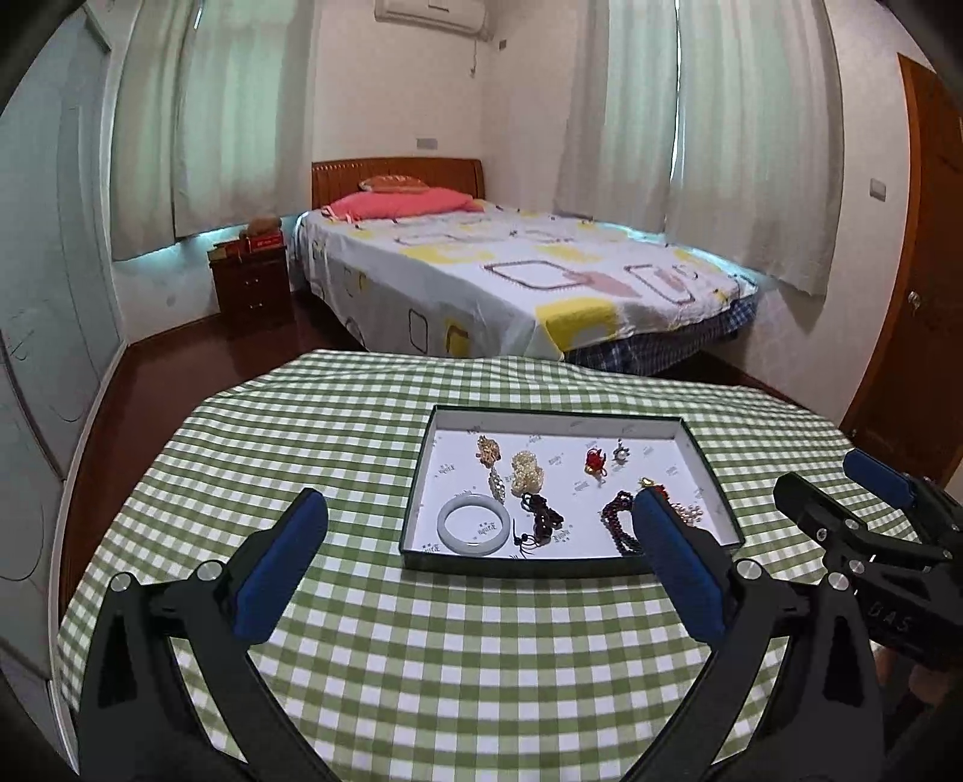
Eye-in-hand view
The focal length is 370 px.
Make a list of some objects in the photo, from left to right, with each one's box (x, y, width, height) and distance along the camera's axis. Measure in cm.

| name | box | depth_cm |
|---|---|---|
| bed | [57, 351, 852, 431] | 21.1 |
| wooden nightstand | [209, 248, 84, 85] | 173.0 |
| bed | [294, 158, 464, 217] | 78.1 |
| red pillow | [322, 188, 161, 33] | 184.2 |
| shallow jewelry tray | [400, 406, 345, 172] | 41.4 |
| white bangle | [437, 494, 73, 63] | 30.7 |
| gold jewelry piece | [476, 436, 25, 34] | 41.6 |
| small silver charm | [488, 466, 18, 39] | 37.9 |
| gold jewelry piece | [512, 451, 32, 46] | 37.2 |
| dark bead bracelet | [601, 491, 42, 65] | 31.6 |

